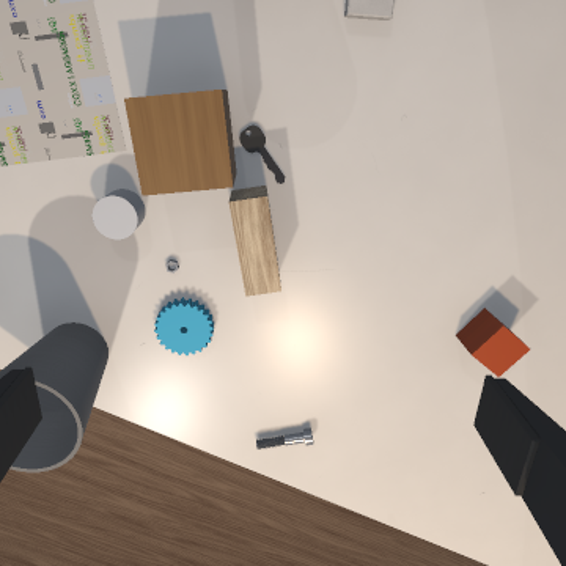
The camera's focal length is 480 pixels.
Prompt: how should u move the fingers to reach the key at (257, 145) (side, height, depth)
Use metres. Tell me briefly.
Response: 0.006 metres to the left, 0.012 metres up and 0.292 metres forward, gripper frame.

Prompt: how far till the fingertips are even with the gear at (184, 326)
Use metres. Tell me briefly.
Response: Around 0.277 metres to go.

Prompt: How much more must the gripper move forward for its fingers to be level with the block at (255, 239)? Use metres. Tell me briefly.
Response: 0.250 metres along the approach axis.

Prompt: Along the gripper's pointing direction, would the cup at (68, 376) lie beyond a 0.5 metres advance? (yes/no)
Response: no

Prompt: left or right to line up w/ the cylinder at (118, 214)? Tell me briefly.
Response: Left!

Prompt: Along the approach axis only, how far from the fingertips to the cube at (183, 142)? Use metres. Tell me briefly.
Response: 0.234 metres more.

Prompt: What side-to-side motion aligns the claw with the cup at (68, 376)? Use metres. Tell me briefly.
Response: 0.141 metres to the left, more or less.

